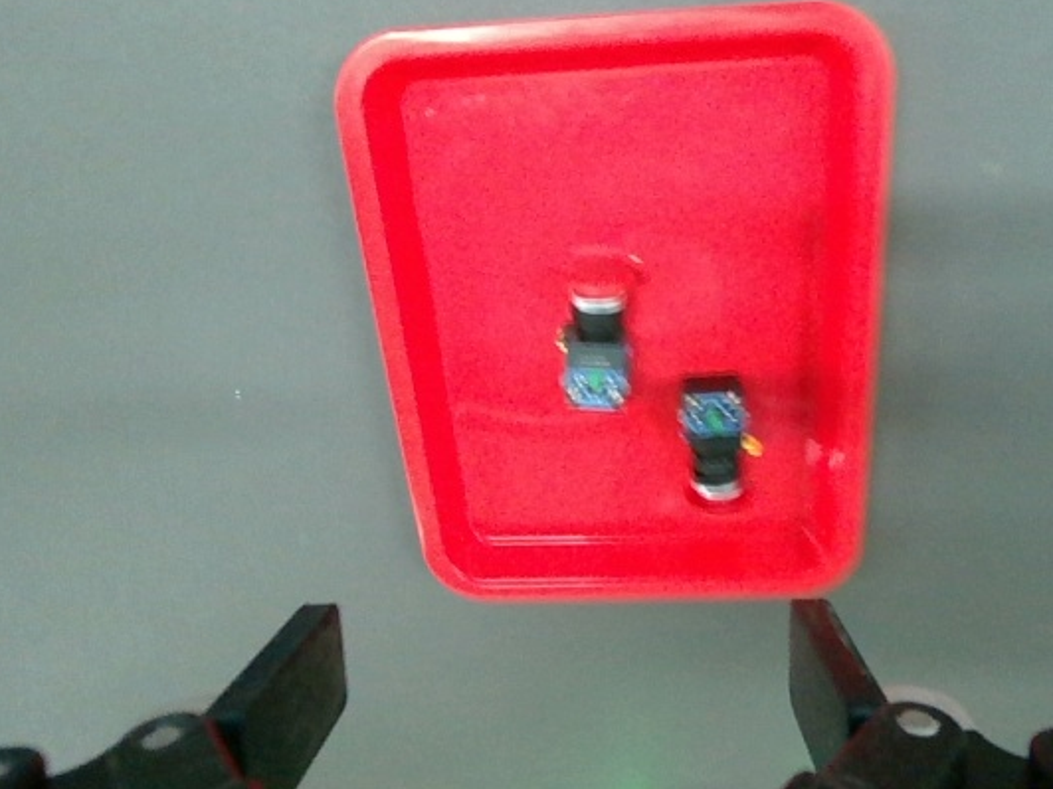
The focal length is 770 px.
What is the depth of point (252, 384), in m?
0.467
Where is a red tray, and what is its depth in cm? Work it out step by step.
Location: (434, 273)
Edges: (610, 14), (644, 597)
Apparent size = √((644 - 610)² + (597 - 14)²) = 584 px
True size ≈ 33.4 cm
Depth = focal length × true size / apparent size = 770 × 33.4 / 584 = 44.0 cm
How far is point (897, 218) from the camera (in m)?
0.405
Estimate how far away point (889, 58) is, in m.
0.350
